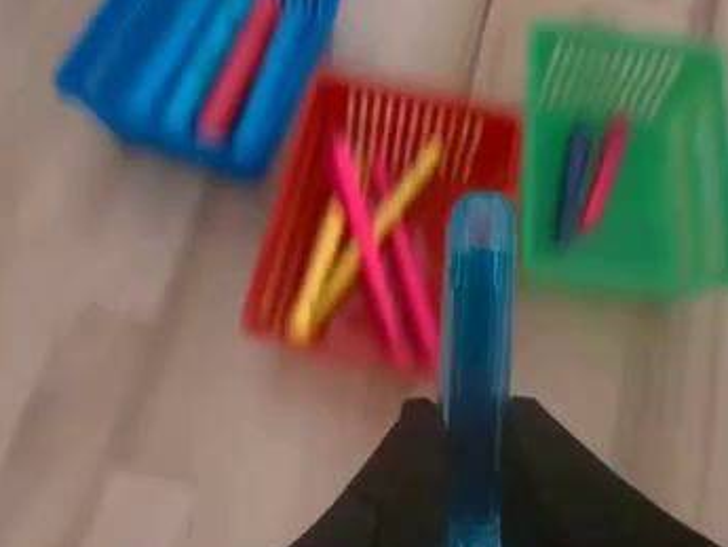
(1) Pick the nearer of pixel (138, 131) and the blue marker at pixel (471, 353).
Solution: It's the blue marker at pixel (471, 353).
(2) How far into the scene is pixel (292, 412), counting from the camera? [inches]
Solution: Close to 13.8 inches.
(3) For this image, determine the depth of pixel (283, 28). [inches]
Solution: The depth is 16.9 inches.
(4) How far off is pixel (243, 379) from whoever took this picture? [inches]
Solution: 14.0 inches from the camera.
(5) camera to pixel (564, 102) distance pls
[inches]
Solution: Roughly 16.7 inches.
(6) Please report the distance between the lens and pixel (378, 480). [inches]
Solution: I'd estimate 2.9 inches.
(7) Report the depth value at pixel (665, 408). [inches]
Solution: It's 14.1 inches away.
